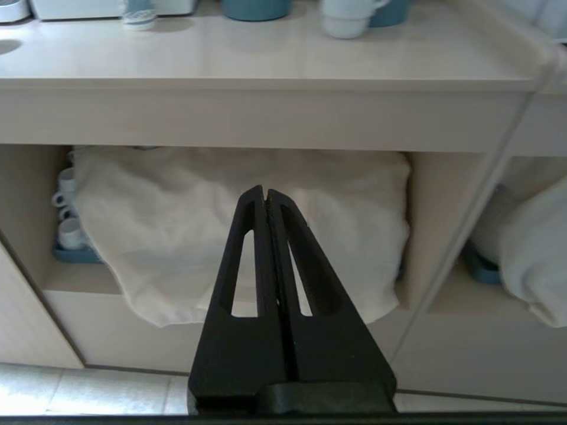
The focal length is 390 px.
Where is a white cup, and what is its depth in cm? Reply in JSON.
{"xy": [72, 239], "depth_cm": 88.1}
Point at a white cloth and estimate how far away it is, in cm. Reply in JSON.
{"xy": [555, 232], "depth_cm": 70.3}
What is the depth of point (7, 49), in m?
0.58
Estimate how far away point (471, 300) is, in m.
0.80
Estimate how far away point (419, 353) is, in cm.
89.0
